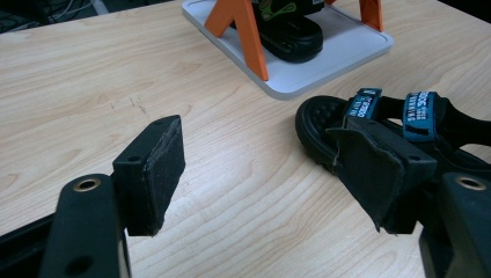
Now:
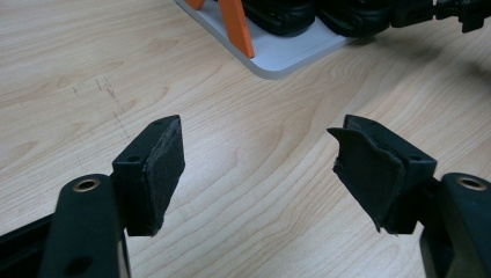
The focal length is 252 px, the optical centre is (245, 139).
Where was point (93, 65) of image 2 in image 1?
[127, 84]
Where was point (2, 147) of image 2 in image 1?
[54, 153]
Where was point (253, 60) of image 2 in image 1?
[266, 83]
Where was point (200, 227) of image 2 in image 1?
[219, 228]
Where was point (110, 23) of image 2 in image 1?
[142, 48]
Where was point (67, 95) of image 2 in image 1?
[106, 110]
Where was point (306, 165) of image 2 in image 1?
[313, 177]
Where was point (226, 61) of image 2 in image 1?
[243, 83]
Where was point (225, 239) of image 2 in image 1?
[240, 239]
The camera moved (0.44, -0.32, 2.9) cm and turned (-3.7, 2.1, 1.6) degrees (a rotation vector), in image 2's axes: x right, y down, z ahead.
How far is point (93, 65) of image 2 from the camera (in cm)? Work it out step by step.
Match in image 1: (127, 84)
Lens distortion: small
With the camera's turn undone = (127, 84) rotated by (3.7, -2.1, -1.6) degrees = (112, 69)
Disparity in x = 112 - 93 = 19 px
Pixels from centre = 112 - 245 = -133 px
Depth = (focal length · move right - pixels from centre · move ahead) / disparity = (252 · 0.44 - (-133) · 2.9) / 19 = (110.88 - (-385.7)) / 19 = 496.58 / 19 = 26.1 cm
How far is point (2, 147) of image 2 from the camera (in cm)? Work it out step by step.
Match in image 1: (54, 153)
Lens distortion: small
With the camera's turn undone = (54, 153) rotated by (3.7, -2.1, -1.6) degrees = (40, 142)
Disparity in x = 40 - 2 = 38 px
Pixels from centre = 40 - 245 = -205 px
Depth = (focal length · move right - pixels from centre · move ahead) / disparity = (252 · 0.44 - (-205) · 2.9) / 38 = (110.88 - (-594.5)) / 38 = 705.38 / 38 = 18.6 cm
